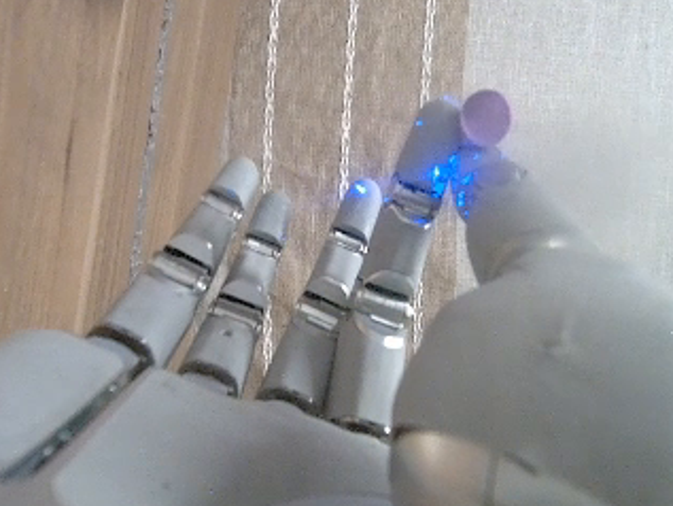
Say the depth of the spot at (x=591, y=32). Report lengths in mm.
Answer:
705 millimeters
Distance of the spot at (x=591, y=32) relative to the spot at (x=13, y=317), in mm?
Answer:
773 millimeters
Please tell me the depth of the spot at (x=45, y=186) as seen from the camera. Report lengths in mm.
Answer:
238 millimeters
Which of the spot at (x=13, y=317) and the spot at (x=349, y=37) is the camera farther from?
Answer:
The spot at (x=349, y=37)
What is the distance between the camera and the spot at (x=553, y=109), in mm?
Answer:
692 millimeters
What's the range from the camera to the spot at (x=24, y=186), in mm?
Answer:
220 millimeters
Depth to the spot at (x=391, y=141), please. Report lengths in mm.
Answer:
674 millimeters
